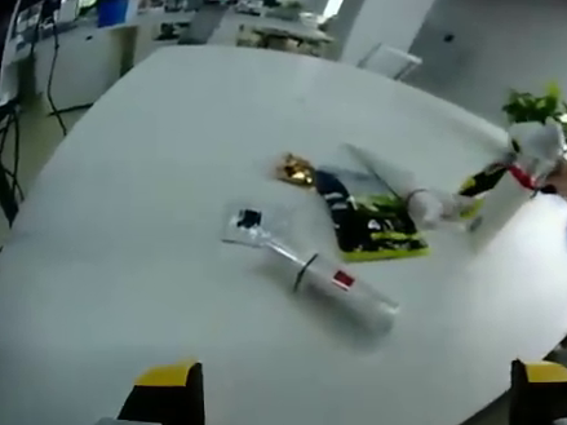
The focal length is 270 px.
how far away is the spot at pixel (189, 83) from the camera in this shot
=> Approx. 0.531 m
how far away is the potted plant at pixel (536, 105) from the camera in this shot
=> Approx. 0.639 m
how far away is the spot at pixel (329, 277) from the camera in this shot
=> Approx. 0.203 m
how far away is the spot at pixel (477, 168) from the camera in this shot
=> Approx. 0.545 m
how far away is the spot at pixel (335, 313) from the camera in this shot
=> Approx. 0.210 m
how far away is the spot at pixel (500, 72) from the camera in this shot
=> Approx. 1.774 m
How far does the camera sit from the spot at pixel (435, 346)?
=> Approx. 0.194 m
